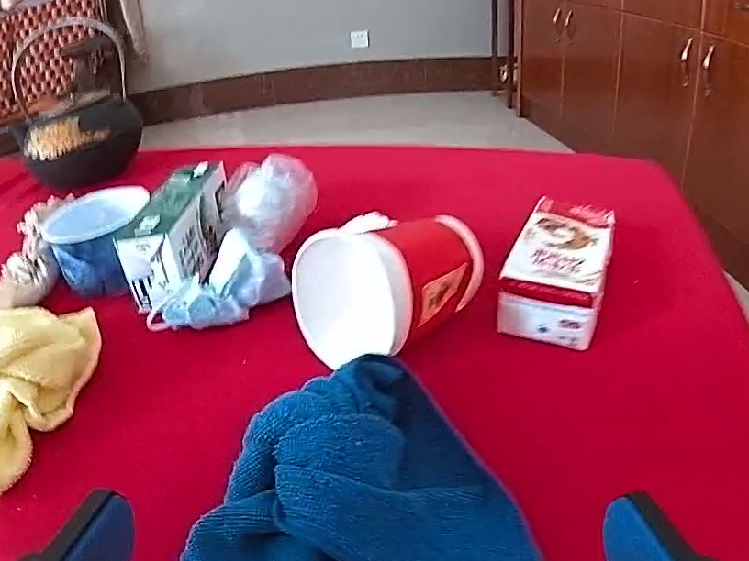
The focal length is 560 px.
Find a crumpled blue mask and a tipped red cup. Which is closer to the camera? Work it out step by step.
Crumpled blue mask: pixel (225, 287), depth ≈ 30.2 cm
Tipped red cup: pixel (390, 287), depth ≈ 23.7 cm
Comparison: 23.7 < 30.2
Closer to the camera: tipped red cup
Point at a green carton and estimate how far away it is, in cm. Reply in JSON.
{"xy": [174, 232], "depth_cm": 31.2}
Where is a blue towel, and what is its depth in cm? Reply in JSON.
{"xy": [363, 507], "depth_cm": 17.2}
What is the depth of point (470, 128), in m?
2.125
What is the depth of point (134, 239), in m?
0.306
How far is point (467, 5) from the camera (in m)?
2.408
